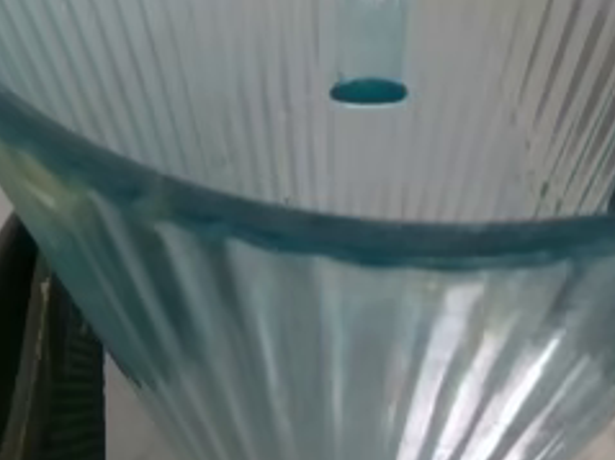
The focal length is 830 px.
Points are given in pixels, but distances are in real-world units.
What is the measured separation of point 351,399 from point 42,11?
60mm

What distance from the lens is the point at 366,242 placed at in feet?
0.155

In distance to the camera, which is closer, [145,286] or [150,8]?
[145,286]

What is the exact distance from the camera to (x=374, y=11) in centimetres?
13.4

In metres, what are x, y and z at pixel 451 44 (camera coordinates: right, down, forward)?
(0.023, -0.030, 0.135)

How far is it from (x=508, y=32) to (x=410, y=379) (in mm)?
83

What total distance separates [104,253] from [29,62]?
0.044m

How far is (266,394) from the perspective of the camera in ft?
0.224

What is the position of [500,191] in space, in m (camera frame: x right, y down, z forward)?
(0.033, -0.007, 0.144)

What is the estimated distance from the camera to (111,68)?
11.2 centimetres

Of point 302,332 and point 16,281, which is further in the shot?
point 16,281

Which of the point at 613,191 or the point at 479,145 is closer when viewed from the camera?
the point at 613,191

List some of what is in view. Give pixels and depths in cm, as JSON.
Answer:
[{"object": "emptied cup", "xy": [394, 173], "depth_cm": 15.6}]

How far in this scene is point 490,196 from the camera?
147mm

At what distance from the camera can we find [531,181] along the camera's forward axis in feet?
0.452

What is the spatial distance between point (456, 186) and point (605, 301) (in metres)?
0.099

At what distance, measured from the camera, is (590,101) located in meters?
0.122

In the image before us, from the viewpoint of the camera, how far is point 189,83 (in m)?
0.129
